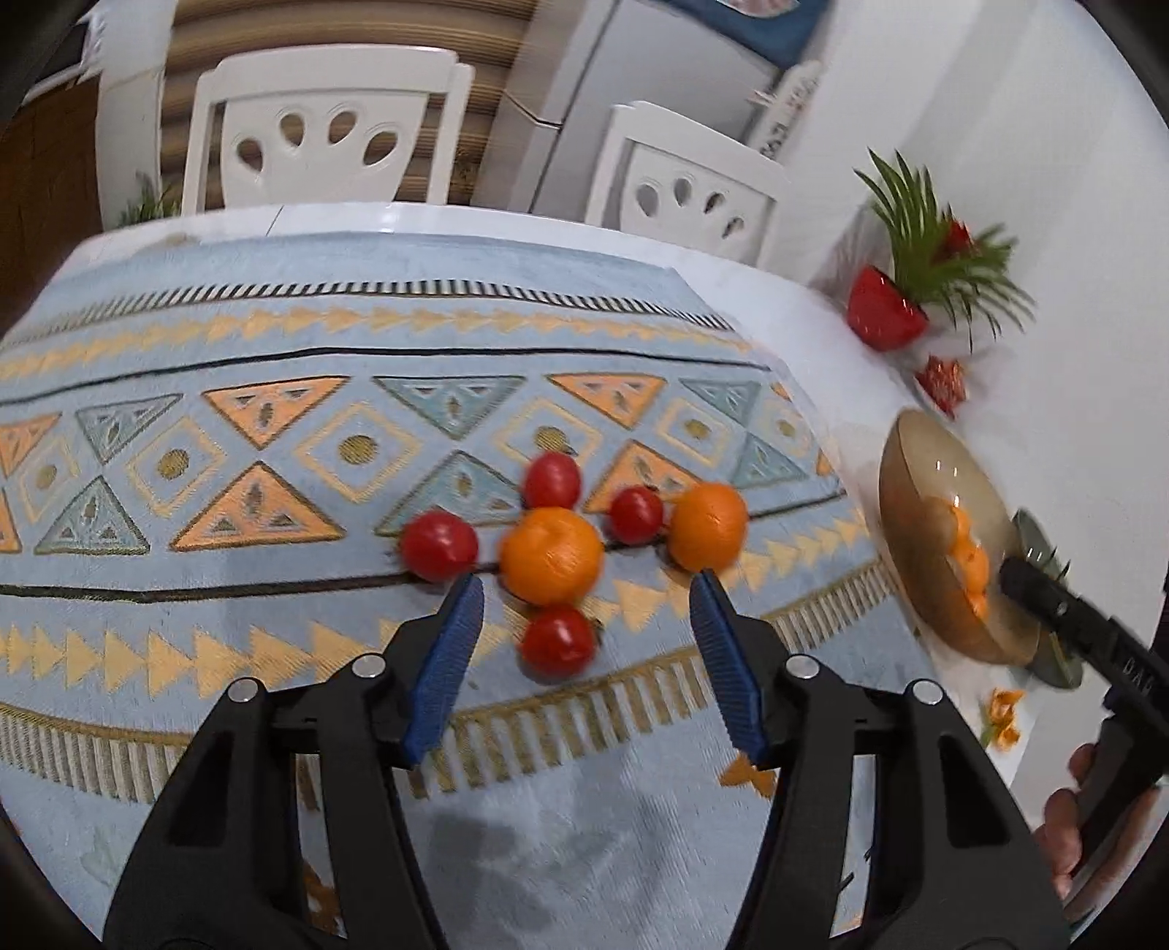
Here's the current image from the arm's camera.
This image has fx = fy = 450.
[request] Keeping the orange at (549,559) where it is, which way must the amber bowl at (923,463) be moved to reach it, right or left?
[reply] left
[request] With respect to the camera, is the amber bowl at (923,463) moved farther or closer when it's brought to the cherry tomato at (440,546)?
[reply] closer
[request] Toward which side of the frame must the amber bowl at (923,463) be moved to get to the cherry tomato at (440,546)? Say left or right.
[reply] left
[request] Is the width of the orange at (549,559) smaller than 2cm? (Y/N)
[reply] N
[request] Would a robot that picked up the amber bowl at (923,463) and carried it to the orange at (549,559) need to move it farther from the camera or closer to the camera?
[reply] closer
